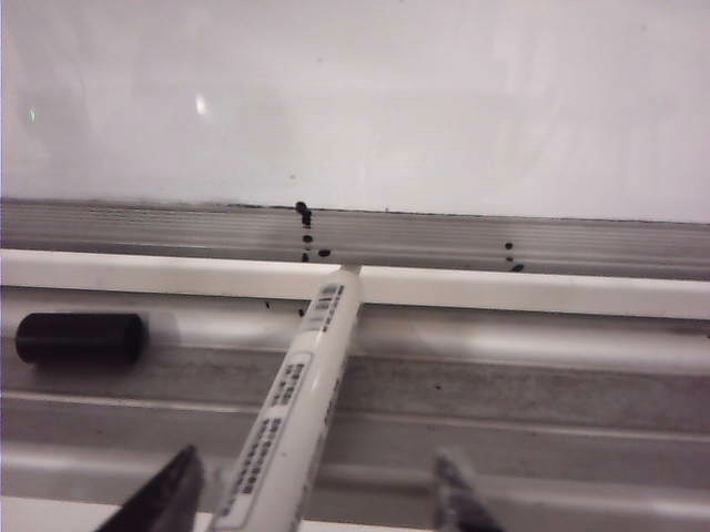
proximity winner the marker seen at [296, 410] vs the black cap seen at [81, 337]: The marker
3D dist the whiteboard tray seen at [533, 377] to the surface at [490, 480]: 40 mm
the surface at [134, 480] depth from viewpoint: 118 mm
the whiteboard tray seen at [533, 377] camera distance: 146 mm
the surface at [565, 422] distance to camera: 131 mm
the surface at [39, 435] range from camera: 127 mm
